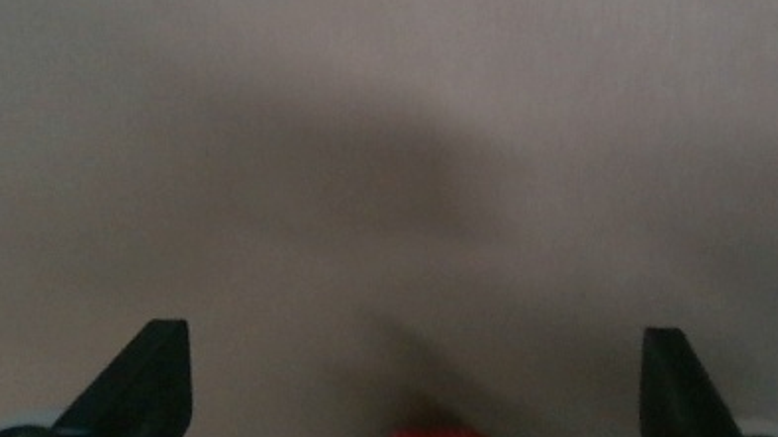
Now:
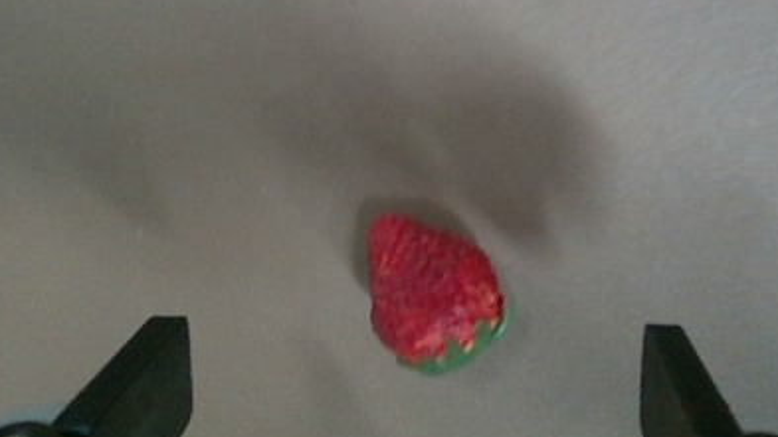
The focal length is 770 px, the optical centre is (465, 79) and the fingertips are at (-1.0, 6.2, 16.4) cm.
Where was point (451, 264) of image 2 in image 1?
out of view
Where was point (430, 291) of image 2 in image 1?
out of view
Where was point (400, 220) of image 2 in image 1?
[405, 435]
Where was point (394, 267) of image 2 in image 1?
out of view
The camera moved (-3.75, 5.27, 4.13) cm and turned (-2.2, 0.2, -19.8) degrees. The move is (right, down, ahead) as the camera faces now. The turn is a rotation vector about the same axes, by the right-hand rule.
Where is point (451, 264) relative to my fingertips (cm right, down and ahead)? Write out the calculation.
Match in image 1: out of view, so can't triangulate
Estimated depth ≈ 17.7 cm
Right of the camera = (x - centre x) * depth / focal length = (451 - 465) * 17.7 / 770 = -0.3 cm
Down from the camera = (y - centre y) * depth / focal length = (264 - 79) * 17.7 / 770 = 4.3 cm
From the fingertips = (right, down, depth) - fingertips = (-0.3, 4.3, 17.7) - (-1.0, 6.2, 16.4) = (0.7, -1.9, 1.3) cm
If I closed now, would that point be between the fingertips? no
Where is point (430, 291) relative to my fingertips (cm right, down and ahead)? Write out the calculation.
Match in image 1: out of view, so can't triangulate
Estimated depth ≈ 17.3 cm
Right of the camera = (x - centre x) * depth / focal length = (430 - 465) * 17.3 / 770 = -0.8 cm
Down from the camera = (y - centre y) * depth / focal length = (291 - 79) * 17.3 / 770 = 4.8 cm
From the fingertips = (right, down, depth) - fingertips = (-0.8, 4.8, 17.3) - (-1.0, 6.2, 16.4) = (0.2, -1.4, 0.9) cm
If I closed now, would that point be between the fingertips? maybe
